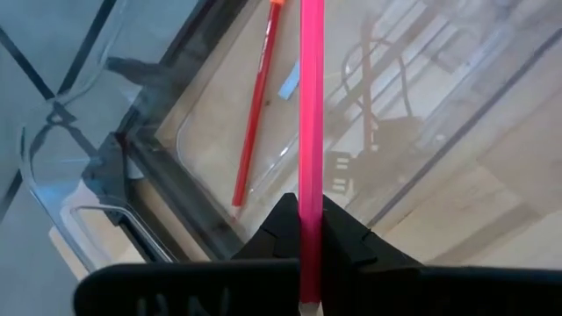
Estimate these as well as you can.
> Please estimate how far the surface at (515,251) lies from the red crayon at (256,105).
The distance is about 187 mm.
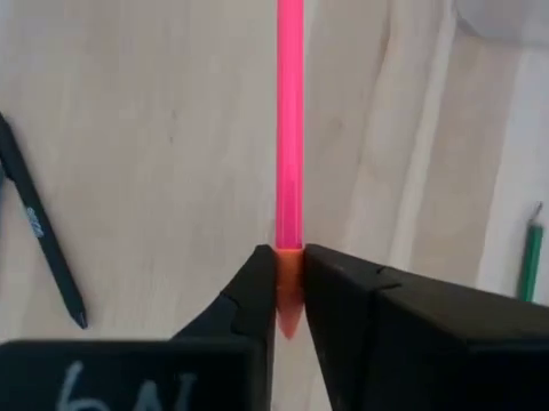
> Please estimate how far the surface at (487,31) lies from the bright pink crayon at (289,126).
The distance is about 230 mm.
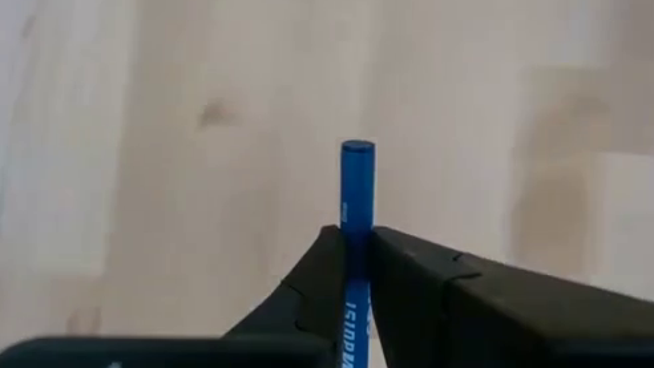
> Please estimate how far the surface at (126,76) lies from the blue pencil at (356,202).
The distance is about 201 mm.
